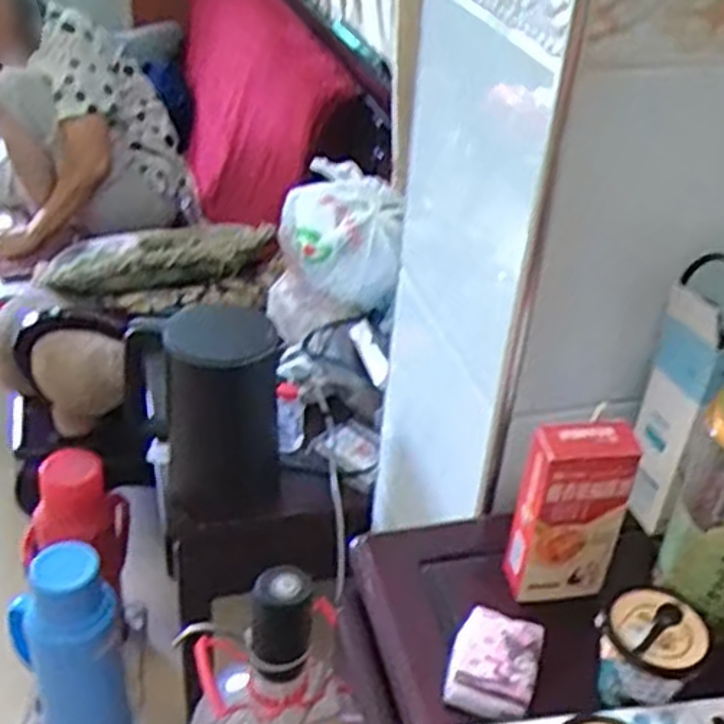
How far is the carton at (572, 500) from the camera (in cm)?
65.8
